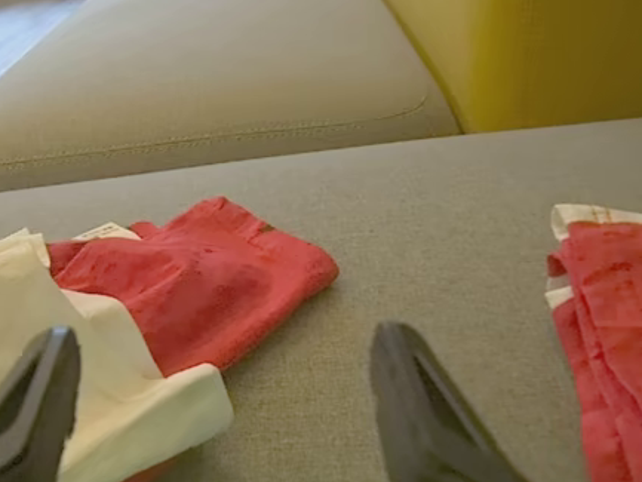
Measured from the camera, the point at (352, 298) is 12.6 inches away.
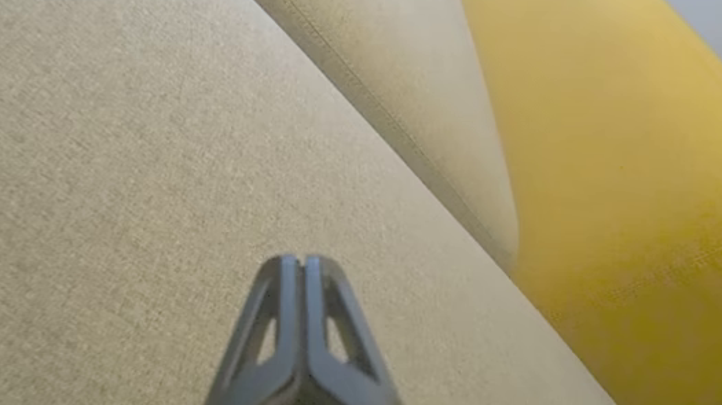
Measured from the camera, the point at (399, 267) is 15.3 inches away.
